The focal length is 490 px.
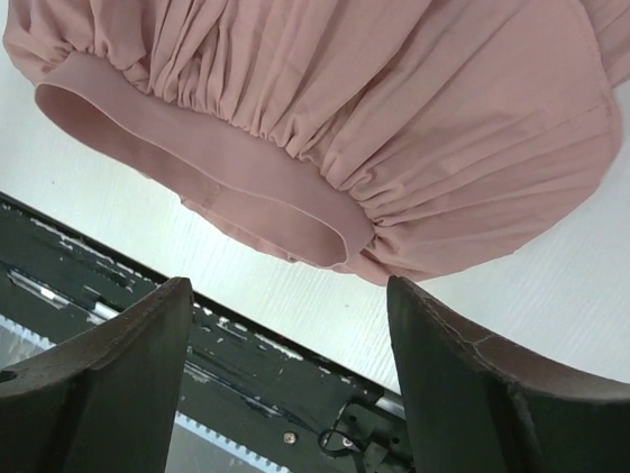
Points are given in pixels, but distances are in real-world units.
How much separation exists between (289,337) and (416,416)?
32.0cm

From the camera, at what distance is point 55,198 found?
448mm

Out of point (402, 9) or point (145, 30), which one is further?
point (145, 30)

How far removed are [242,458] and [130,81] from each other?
0.354 meters

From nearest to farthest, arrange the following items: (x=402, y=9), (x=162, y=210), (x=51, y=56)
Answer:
(x=402, y=9) < (x=51, y=56) < (x=162, y=210)

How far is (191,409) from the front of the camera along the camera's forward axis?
0.463 m

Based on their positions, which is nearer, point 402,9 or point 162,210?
point 402,9

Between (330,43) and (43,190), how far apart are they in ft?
1.022

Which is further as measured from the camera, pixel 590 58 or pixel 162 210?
pixel 162 210

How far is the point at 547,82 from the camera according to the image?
31.7 centimetres

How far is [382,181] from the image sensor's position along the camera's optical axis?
33.3 cm

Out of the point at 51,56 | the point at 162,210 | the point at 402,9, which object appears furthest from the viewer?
the point at 162,210

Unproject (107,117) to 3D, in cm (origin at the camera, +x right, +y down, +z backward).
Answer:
(-14.4, -8.2, -32.8)

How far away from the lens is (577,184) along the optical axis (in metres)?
0.336

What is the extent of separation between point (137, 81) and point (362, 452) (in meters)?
0.356

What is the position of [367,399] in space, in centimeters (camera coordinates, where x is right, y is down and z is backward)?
(4.6, 14.3, -42.9)

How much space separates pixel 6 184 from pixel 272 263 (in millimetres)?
276

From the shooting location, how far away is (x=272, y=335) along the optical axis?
1.427 ft

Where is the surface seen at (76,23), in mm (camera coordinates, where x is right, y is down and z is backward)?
(-155, -139, -305)

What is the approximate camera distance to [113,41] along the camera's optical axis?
31.0cm

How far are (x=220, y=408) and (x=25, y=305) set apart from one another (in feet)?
0.738

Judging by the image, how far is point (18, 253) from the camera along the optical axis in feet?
1.533

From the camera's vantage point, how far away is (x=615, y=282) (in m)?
0.367
